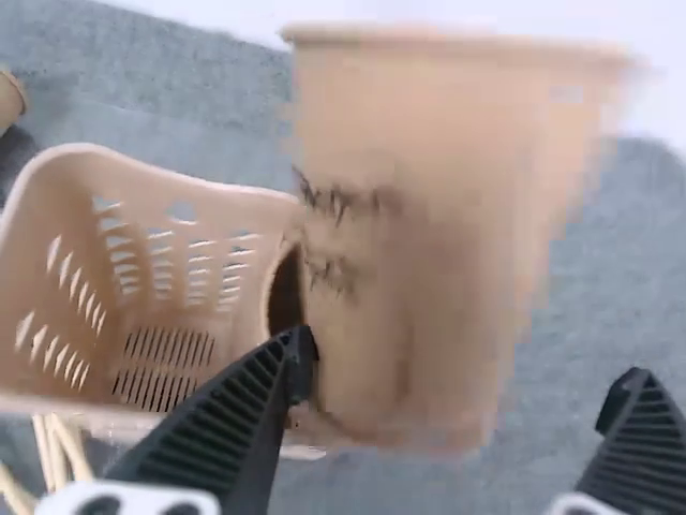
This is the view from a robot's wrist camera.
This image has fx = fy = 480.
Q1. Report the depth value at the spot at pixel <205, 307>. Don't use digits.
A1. Eleven inches

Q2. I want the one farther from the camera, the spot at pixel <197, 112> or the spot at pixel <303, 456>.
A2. The spot at pixel <197, 112>

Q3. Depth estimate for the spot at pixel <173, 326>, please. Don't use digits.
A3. Eleven inches

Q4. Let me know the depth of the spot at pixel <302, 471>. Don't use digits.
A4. Eleven inches

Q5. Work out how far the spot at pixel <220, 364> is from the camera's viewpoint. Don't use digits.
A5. Eleven inches

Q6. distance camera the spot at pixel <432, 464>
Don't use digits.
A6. Eleven inches

